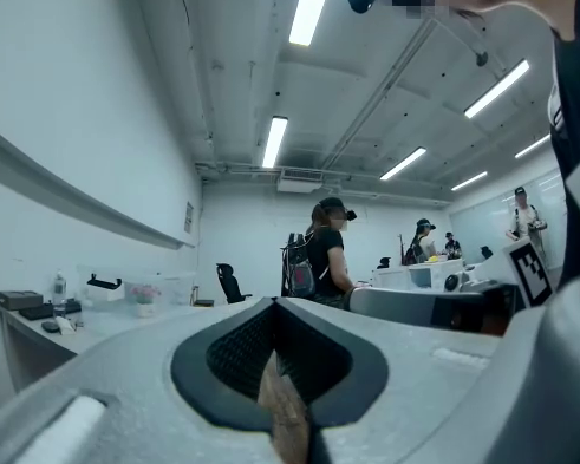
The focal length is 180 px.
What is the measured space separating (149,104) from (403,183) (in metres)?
6.247

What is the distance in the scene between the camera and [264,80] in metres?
1.741

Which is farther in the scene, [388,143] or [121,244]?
[388,143]

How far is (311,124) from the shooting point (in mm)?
2877

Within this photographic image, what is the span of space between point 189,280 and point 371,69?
3291 mm

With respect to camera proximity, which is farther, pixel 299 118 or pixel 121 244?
pixel 299 118

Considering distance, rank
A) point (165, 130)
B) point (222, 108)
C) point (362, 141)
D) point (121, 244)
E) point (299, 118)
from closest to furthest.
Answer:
point (121, 244)
point (165, 130)
point (222, 108)
point (299, 118)
point (362, 141)

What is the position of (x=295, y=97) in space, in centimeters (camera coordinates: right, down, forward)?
(12.4, -203.7, 226.1)

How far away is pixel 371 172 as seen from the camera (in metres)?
4.648

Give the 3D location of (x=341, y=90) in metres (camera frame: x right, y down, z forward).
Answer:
(0.836, -2.116, 2.169)

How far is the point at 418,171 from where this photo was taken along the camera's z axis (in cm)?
503.0

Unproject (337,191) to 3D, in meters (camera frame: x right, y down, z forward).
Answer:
(1.182, -0.982, 4.291)

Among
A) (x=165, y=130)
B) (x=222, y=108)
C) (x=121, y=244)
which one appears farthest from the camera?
(x=222, y=108)

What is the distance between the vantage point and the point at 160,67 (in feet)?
3.860

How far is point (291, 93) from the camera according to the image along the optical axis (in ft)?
7.180

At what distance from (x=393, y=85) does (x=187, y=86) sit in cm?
288.7

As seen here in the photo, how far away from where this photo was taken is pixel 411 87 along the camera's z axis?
6.946ft

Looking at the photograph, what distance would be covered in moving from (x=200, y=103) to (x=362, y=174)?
3607 millimetres

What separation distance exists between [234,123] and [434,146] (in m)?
4.932

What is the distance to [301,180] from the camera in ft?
12.441

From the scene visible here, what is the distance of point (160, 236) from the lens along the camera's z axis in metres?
2.226

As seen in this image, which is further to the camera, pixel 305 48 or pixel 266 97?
pixel 266 97

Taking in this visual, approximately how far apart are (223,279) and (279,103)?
269.3 centimetres
